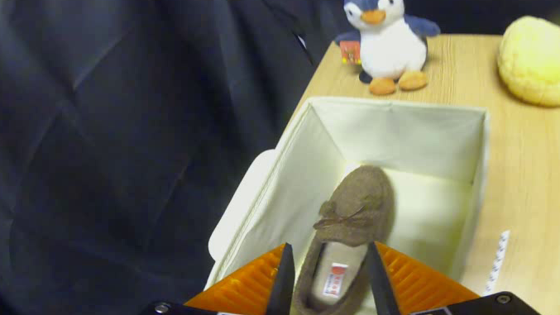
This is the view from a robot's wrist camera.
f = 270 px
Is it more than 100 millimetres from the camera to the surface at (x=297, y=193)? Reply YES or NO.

YES.

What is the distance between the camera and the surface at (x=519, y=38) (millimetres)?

The surface at (x=519, y=38) sits about 239 millimetres away.

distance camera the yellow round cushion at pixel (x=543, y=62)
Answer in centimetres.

Looks like 20.8 centimetres.

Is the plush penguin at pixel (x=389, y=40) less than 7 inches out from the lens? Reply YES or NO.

NO.

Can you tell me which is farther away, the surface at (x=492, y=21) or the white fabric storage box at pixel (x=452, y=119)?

the surface at (x=492, y=21)

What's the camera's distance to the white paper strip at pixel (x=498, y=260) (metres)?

Maybe 0.224 metres.

